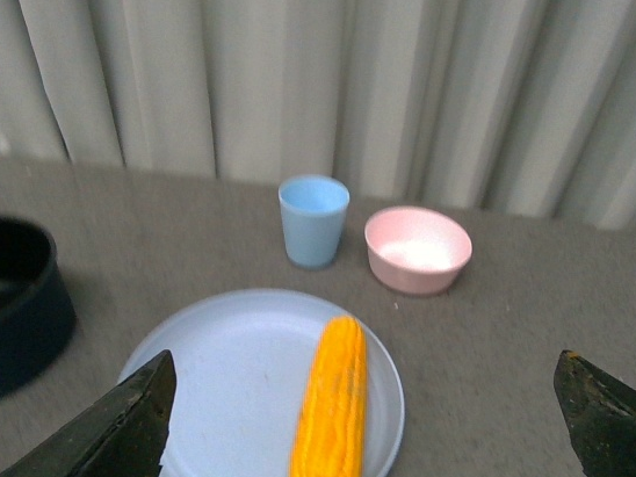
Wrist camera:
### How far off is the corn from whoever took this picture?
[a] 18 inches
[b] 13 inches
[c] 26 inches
b

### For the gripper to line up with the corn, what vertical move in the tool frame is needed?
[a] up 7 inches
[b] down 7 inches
b

